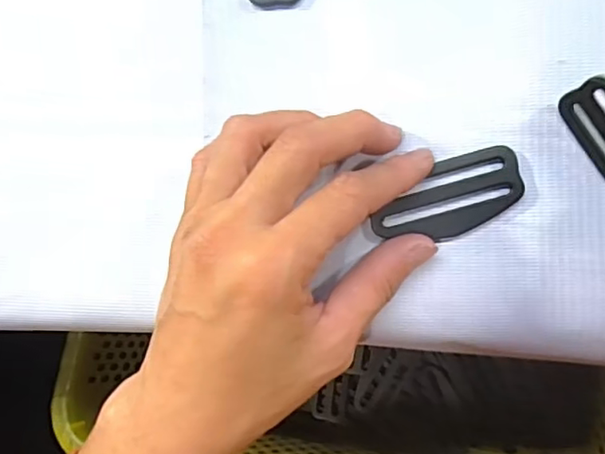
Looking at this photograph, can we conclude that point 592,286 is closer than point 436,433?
Yes

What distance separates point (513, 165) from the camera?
0.731ft

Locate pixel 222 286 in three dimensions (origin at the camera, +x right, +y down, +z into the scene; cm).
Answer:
(-2.5, 1.9, 18.9)

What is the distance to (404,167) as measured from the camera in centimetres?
21.4

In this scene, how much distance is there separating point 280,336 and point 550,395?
0.269m

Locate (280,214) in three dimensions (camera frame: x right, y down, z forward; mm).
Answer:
(-7, -4, 200)

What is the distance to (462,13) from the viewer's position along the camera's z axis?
0.750ft

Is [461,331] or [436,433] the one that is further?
[436,433]

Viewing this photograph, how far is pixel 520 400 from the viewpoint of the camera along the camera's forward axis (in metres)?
0.392

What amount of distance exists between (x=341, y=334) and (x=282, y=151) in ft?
0.219

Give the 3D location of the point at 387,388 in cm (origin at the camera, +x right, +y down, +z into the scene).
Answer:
(5.8, 10.9, 40.4)

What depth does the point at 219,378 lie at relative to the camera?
19.4 cm

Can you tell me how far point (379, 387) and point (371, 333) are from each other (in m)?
0.180

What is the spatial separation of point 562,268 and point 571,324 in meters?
0.022

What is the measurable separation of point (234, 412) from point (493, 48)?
0.164 m

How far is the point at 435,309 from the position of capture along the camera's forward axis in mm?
232

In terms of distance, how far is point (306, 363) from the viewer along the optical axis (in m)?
0.204

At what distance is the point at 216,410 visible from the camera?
19.7 centimetres

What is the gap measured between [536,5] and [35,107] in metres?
0.380

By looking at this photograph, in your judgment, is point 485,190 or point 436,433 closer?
point 485,190

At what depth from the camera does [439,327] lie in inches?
9.17
